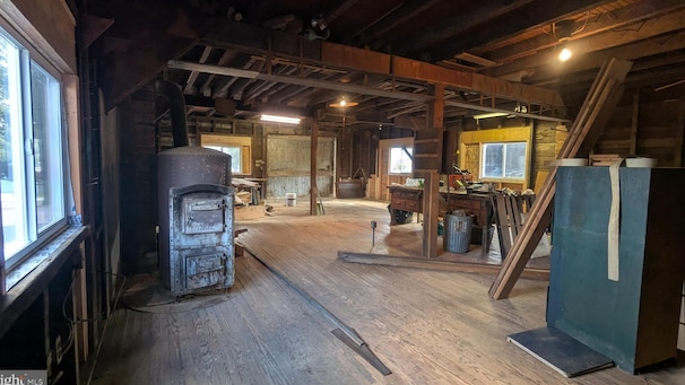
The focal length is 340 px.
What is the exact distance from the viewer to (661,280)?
6.96ft

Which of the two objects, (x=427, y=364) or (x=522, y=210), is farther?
(x=522, y=210)

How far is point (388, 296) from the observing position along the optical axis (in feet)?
10.9

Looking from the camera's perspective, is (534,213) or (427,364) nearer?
(427,364)

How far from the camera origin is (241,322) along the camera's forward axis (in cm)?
275

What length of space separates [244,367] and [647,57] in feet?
21.1

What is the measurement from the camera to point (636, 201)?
2.07 m

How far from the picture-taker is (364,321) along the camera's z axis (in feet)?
9.16

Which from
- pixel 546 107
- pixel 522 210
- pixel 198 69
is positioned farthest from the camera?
pixel 546 107

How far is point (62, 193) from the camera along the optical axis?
2.03 m

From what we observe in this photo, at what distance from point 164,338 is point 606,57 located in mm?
6360

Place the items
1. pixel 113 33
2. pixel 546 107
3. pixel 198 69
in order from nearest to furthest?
pixel 113 33, pixel 198 69, pixel 546 107

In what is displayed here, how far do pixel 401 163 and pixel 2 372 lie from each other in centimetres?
1101

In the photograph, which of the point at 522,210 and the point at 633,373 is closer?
the point at 633,373

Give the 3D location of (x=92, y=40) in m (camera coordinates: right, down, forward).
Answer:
(-1.57, -0.96, 2.11)

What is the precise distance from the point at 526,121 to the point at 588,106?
17.6 feet

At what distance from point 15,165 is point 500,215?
16.2 ft

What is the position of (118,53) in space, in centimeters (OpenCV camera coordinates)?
(-181, -112, 271)

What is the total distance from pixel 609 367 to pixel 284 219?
639 centimetres

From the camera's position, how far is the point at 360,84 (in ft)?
15.1

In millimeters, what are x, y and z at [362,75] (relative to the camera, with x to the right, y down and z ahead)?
(273, -1630, 4668)

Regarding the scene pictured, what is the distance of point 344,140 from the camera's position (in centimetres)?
1309

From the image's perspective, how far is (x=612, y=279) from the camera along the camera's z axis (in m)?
2.20
